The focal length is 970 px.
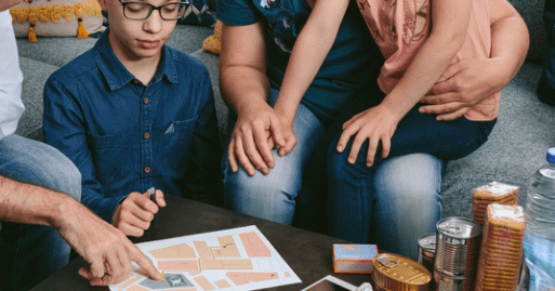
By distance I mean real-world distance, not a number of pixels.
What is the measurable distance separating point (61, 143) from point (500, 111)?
0.95m

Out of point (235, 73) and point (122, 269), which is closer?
point (122, 269)

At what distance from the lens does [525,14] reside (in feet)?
7.78

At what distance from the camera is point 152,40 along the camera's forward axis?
1.74 m

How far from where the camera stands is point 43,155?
1797 mm

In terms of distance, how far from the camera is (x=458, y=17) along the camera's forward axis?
5.71ft

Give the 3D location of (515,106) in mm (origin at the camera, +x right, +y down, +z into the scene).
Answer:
(516, -86, 2185)

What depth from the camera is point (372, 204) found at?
184cm

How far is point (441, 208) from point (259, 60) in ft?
1.54

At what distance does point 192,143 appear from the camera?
6.32ft

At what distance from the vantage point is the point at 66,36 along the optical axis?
2530mm

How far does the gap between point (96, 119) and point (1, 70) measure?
0.21 m

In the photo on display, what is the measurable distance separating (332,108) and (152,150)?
39cm

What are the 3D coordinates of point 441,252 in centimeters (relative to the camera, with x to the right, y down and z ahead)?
(22, 14, 134)

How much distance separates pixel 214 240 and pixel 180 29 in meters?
1.23

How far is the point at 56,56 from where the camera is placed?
241 centimetres

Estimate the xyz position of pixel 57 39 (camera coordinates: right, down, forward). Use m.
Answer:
(-0.58, -0.28, 2.52)

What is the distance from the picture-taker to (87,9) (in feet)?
8.23

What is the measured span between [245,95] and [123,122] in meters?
0.24

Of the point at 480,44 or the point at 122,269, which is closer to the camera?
the point at 122,269
